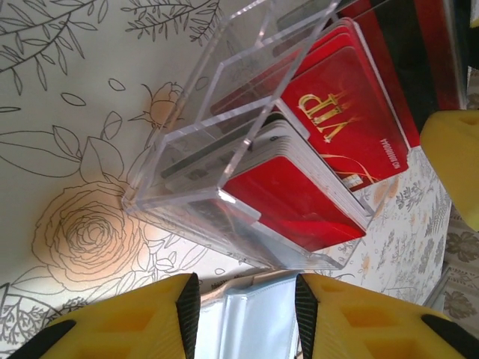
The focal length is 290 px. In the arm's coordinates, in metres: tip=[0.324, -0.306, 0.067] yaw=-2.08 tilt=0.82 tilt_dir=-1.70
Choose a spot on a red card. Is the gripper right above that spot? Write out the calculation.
Red card: pixel (293, 207)
Going straight down, the gripper lands at: (166, 244)
Gap right in the picture ≈ 0.031 m
Gap up in the picture ≈ 0.018 m
Picture right, in the arm's axes = (cos(yaw), sin(yaw)) = (cos(-2.08), sin(-2.08)) = (-0.487, -0.873)
Picture up, in the arm's axes = (-sin(yaw), cos(yaw)) = (0.873, -0.487)
Move = gap right × picture right + gap up × picture up = 0.031 × (-0.487, -0.873) + 0.018 × (0.873, -0.487) = (0.001, -0.036) m
New position = tip + move = (0.324, -0.306) + (0.001, -0.036) = (0.325, -0.342) m
Distance to move = √(0.001² + (-0.036)²) = 0.036 m
Lined up (within 0.02 m)? 0.036 ≥ 0.02, so no
